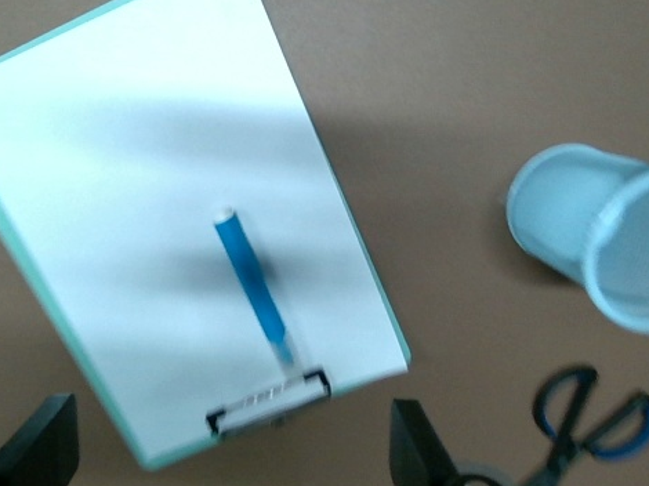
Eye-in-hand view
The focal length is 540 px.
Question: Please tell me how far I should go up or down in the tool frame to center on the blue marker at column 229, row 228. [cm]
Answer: The gripper should go 3.0 cm up.

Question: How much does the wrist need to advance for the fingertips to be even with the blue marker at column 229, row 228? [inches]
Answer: About 7.7 in.

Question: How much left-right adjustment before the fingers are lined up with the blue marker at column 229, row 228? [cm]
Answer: Close to 1.7 cm to the left.

